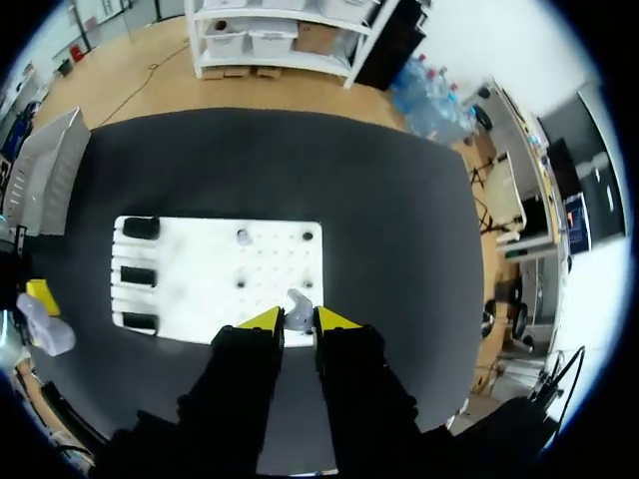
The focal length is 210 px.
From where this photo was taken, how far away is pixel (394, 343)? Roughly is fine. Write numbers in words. Twenty-seven centimetres.
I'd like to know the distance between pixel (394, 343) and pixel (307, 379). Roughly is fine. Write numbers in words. Fourteen centimetres.
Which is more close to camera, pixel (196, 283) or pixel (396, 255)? Pixel (196, 283).
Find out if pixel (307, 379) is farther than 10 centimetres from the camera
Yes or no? Yes.
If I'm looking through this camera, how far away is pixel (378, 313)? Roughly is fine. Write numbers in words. Twenty-eight centimetres.
